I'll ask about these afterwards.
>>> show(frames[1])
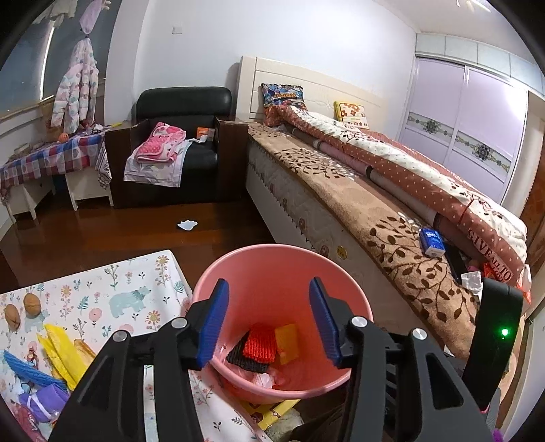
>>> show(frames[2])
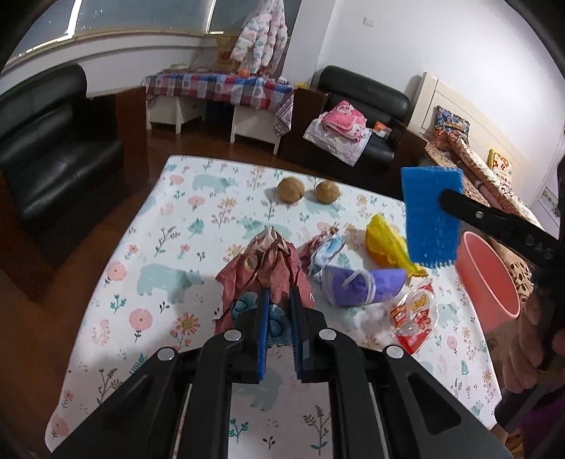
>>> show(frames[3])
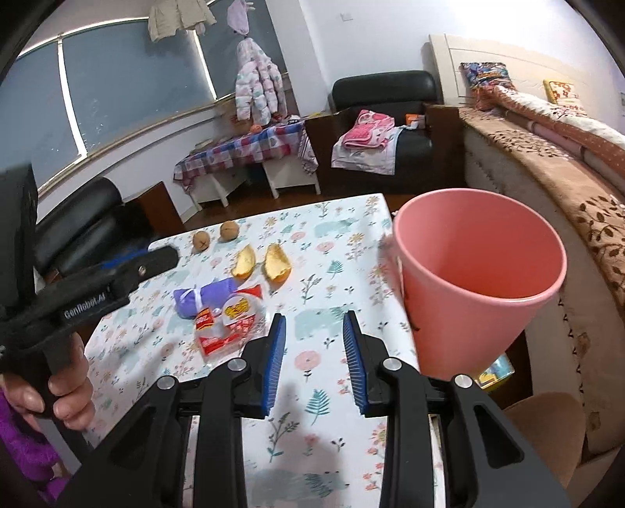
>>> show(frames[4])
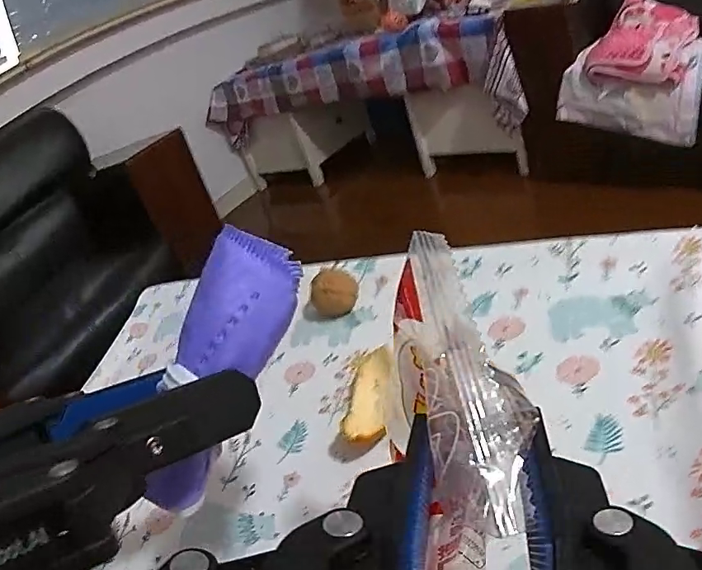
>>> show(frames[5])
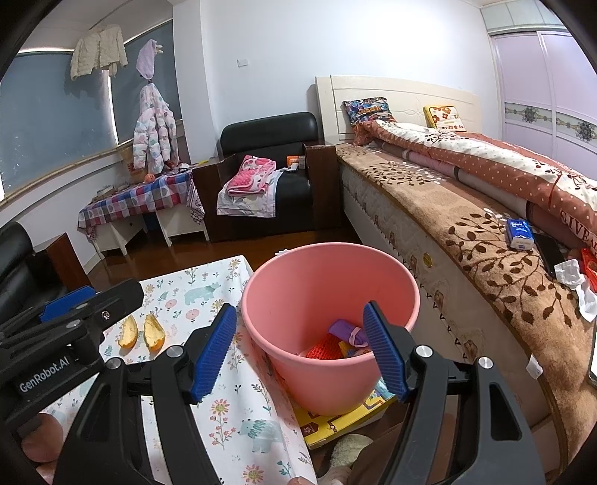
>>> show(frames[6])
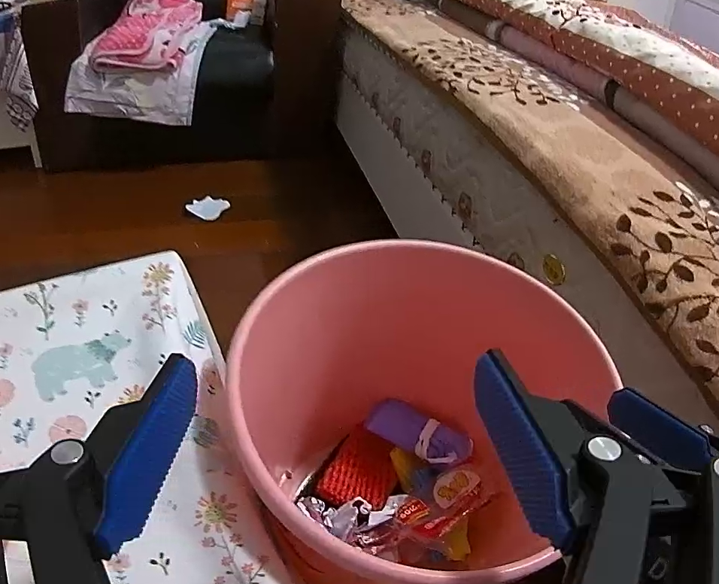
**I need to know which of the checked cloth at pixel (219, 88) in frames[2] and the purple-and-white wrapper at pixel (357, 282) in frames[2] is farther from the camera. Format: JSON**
{"result": "checked cloth"}

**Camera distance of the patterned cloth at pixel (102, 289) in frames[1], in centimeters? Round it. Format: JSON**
{"result_cm": 22}

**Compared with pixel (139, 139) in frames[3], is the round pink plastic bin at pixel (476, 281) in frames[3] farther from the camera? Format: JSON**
{"result": false}

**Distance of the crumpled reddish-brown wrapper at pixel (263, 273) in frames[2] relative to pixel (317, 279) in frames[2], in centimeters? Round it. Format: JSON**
{"result_cm": 11}

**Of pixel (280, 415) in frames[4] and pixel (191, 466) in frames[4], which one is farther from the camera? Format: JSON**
{"result": "pixel (280, 415) in frames[4]"}

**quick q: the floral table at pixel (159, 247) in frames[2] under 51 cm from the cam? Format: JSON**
{"result": true}

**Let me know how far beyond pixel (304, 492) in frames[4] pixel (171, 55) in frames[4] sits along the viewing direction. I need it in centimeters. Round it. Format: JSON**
{"result_cm": 159}

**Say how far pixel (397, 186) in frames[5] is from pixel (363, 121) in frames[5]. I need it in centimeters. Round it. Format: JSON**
{"result_cm": 106}

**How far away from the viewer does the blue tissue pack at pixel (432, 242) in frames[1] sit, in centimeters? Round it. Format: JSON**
{"result_cm": 38}

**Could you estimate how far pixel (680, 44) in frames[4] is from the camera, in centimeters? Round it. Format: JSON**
{"result_cm": 97}

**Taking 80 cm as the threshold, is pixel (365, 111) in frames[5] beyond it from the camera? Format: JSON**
{"result": true}

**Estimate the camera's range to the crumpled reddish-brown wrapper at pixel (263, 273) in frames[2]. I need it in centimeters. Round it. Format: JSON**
{"result_cm": 13}

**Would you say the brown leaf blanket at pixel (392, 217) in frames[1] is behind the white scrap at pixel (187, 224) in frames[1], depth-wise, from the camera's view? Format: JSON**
{"result": false}

